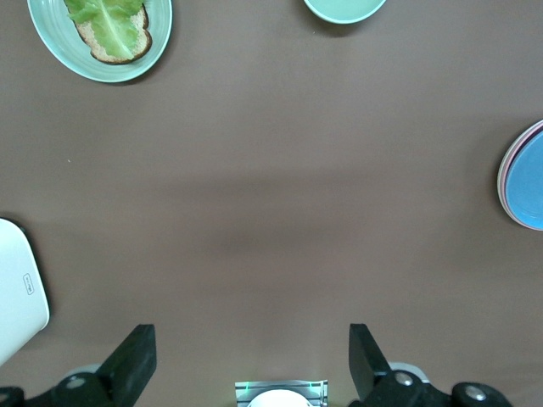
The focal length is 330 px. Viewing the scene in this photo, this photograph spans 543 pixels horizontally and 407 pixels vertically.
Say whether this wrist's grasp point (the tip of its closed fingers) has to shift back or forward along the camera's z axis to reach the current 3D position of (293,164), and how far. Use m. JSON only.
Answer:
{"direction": "forward", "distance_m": 0.386}

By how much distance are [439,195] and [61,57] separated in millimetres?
638

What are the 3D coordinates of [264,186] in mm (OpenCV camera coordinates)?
(-17, -36, 560)

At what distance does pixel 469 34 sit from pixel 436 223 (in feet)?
1.000

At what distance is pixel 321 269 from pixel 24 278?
51.6 centimetres

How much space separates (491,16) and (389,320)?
539 mm

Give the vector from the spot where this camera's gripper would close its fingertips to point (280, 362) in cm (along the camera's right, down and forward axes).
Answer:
(2.3, 25.5, 50.5)

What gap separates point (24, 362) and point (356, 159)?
765mm

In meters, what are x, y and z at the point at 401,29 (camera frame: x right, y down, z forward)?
(0.192, -0.269, 0.491)

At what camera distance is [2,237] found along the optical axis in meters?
0.524

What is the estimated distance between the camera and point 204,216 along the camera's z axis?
0.575 meters

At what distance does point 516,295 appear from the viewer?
2.059 ft

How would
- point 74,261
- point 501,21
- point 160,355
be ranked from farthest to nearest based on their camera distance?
point 160,355 → point 74,261 → point 501,21

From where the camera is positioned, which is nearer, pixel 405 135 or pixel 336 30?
pixel 336 30

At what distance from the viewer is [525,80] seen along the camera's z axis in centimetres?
51.4

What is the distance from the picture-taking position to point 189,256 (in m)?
0.597

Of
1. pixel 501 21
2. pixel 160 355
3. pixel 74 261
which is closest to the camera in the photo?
pixel 501 21

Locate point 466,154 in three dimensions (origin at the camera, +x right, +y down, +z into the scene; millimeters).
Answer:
(322, -88, 548)

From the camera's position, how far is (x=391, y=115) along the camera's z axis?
20.81 inches

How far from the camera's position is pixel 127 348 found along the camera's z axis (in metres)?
0.126

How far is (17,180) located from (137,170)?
206mm

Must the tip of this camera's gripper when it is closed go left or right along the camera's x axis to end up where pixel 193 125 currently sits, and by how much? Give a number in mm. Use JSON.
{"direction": "left", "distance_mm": 121}

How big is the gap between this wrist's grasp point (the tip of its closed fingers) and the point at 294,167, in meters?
0.411

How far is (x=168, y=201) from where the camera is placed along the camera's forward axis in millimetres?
567

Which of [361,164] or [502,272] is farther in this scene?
[502,272]

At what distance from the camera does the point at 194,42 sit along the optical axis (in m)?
0.494

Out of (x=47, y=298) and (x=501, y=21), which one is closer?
(x=501, y=21)
